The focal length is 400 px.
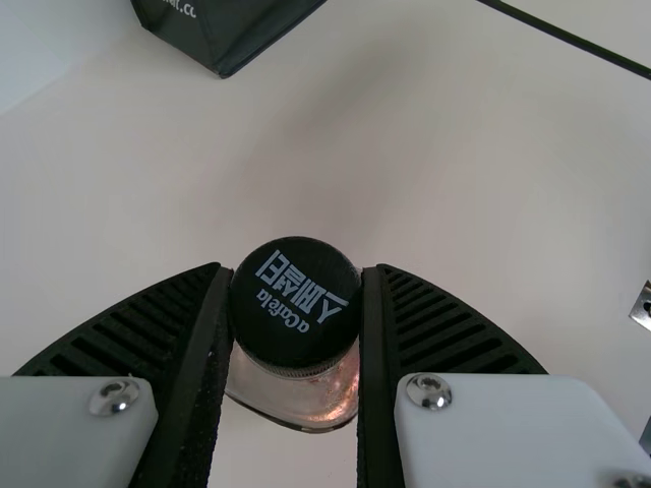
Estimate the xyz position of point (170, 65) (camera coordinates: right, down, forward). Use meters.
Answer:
(-0.164, -0.183, 0.418)

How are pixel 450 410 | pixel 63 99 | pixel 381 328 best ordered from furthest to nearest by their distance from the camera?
pixel 63 99, pixel 381 328, pixel 450 410

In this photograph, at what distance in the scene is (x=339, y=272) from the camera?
0.384 ft

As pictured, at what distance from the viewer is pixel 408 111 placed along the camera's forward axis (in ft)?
1.288

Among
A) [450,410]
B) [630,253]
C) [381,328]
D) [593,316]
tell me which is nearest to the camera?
[450,410]

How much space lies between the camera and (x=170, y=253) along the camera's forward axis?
1.080 feet

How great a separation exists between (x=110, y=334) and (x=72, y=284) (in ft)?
0.905

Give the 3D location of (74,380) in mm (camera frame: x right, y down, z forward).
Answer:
(-44, 25, 69)

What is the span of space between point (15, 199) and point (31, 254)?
6.0 centimetres

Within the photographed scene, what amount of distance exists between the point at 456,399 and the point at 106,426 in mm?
57

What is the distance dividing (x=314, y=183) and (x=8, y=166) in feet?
0.935

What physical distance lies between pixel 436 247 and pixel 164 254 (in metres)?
0.227

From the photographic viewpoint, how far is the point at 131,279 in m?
0.320

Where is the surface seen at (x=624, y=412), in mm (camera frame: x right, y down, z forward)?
(214, 125, 282)

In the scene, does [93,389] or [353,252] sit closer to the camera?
[93,389]

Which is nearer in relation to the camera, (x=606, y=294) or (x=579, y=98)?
(x=606, y=294)

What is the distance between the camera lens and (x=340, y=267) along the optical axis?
0.119 meters

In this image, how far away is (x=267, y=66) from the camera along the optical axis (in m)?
0.418

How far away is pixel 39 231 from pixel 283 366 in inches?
12.93

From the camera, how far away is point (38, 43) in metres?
0.377

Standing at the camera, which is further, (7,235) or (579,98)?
(579,98)

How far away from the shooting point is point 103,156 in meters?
0.370

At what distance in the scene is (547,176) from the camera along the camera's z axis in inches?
14.26
